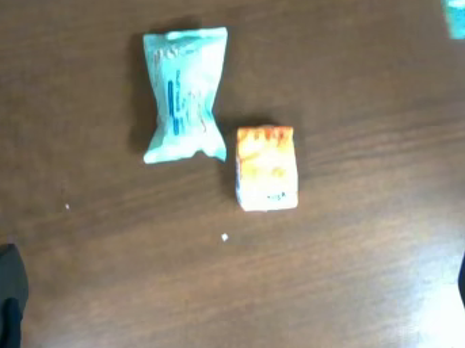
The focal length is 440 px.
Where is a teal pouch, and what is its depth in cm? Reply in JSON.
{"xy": [183, 53], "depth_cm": 39.5}
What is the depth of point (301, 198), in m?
0.431
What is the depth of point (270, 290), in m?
0.422
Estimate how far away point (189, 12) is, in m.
0.439
